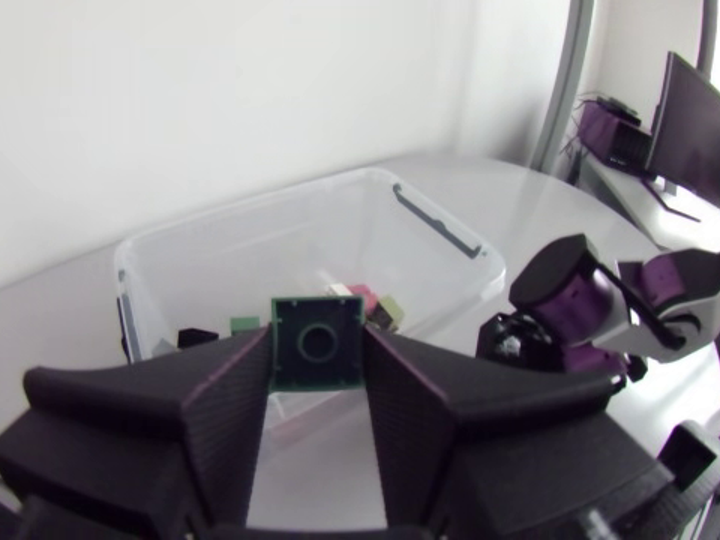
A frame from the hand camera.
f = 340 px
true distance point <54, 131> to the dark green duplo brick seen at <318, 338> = 20.1in
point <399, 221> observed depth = 14.2in
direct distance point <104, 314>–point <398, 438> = 18.6in
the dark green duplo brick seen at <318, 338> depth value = 4.4in
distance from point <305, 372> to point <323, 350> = 0.4in
